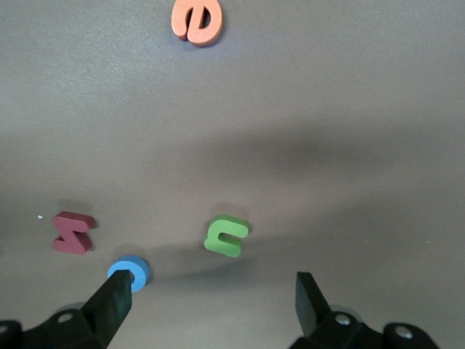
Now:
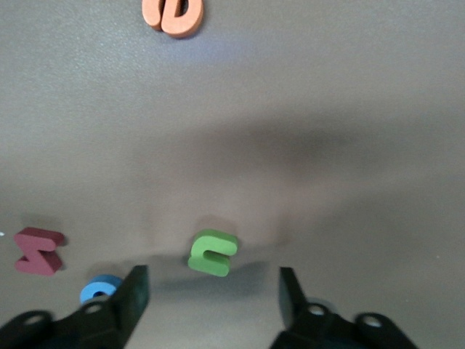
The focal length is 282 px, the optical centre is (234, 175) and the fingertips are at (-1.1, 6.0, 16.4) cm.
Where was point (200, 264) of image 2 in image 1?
[215, 245]
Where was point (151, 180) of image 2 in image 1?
[173, 170]
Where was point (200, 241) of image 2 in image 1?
[216, 225]
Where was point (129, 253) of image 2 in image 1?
[152, 235]
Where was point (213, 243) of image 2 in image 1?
[227, 226]
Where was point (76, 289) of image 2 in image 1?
[104, 267]
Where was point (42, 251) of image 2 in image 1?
[76, 232]
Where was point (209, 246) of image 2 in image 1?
[224, 229]
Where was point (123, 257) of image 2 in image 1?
[146, 239]
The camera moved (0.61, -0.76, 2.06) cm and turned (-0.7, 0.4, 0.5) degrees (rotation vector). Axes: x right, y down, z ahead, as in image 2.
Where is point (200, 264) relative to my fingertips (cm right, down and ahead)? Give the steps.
In image 1: (215, 245)
Lens distortion: small
With the camera's turn undone = (215, 245) rotated by (0.7, -0.4, -0.5) degrees = (214, 242)
Parallax in y = 242 − 264 = -22 px
Pixels from centre = 242 − 175 = 67 px
Depth = (focal length × move down − pixels from centre × move ahead) / parallax = (282 × (-0.76) − 67 × 2.06) / (-22) = (-214.32 − 138.02) / (-22) = -352.34 / (-22) = 16.0 cm
Right of the camera = (x − centre x) × depth / focal length = (200 − 234) × 16.0 / 282 = -1.9 cm
Down from the camera = (y − centre y) × depth / focal length = (264 − 175) × 16.0 / 282 = 5.0 cm
Offset = (right, down, depth) − fingertips = (-1.9, 5.0, 16.0) − (-1.1, 6.0, 16.4) = (-0.8, -1.0, -0.4) cm
Between the fingers? yes
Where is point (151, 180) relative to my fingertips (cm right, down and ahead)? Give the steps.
In image 1: (173, 170)
Lens distortion: small
With the camera's turn undone = (173, 170) rotated by (0.7, -0.4, -0.5) degrees = (171, 167)
Parallax in x = 171 − 151 = 20 px
Pixels from centre = 171 − 234 = -63 px
Depth = (focal length × move right − pixels from centre × move ahead) / parallax = (282 × 0.61 − (-63) × 2.06) / 20 = (172.02 − (-129.78)) / 20 = 301.8 / 20 = 15.1 cm
Right of the camera = (x − centre x) × depth / focal length = (151 − 234) × 15.1 / 282 = -4.4 cm
Down from the camera = (y − centre y) × depth / focal length = (180 − 175) × 15.1 / 282 = 0.3 cm
Offset = (right, down, depth) − fingertips = (-4.4, 0.3, 15.1) − (-1.1, 6.0, 16.4) = (-3.3, -5.7, -1.3) cm
Between the fingers? no
